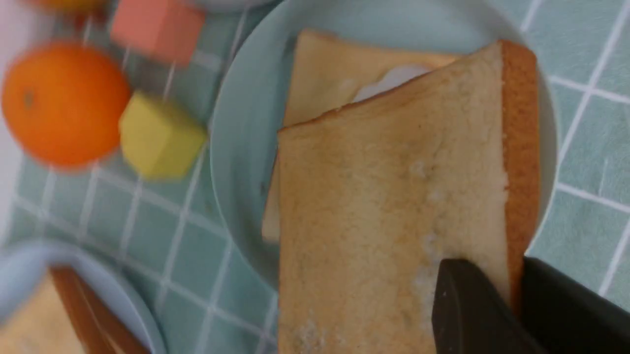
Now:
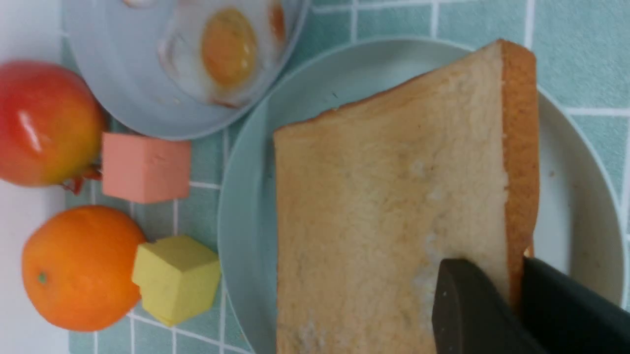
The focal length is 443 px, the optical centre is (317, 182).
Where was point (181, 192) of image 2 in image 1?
[184, 58]
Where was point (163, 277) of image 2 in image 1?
[153, 127]
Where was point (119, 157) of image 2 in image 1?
[137, 4]
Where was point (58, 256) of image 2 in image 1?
[52, 80]
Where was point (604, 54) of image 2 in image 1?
[583, 38]
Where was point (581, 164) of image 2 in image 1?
[541, 116]
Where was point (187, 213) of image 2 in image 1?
[182, 82]
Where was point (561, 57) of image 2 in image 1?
[551, 31]
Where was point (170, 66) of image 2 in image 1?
out of view
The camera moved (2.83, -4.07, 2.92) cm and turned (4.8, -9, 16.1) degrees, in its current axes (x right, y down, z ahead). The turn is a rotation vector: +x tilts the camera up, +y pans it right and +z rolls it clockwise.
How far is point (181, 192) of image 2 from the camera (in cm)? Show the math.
Same point in image 1: (184, 58)
Lens distortion: small
Without the rotation = (184, 58) rotated by (-4.8, 9, -16.1) degrees = (235, 130)
Parallax in y = 130 - 192 = -62 px
Pixels from centre = 130 - 182 = -52 px
Depth = (focal length * move down - pixels from centre * move ahead) / parallax = (443 * (-4.07) - (-52) * 2.92) / (-62) = (-1803.01 - (-151.84)) / (-62) = -1651.17 / (-62) = 26.6 cm
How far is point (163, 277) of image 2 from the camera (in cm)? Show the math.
Same point in image 1: (153, 127)
Lens distortion: small
Without the rotation = (153, 127) rotated by (-4.8, 9, -16.1) degrees = (225, 201)
Parallax in y = 201 - 277 = -76 px
Pixels from centre = 201 - 182 = 19 px
Depth = (focal length * move down - pixels from centre * move ahead) / parallax = (443 * (-4.07) - 19 * 2.92) / (-76) = (-1803.01 - 55.48) / (-76) = -1858.49 / (-76) = 24.5 cm
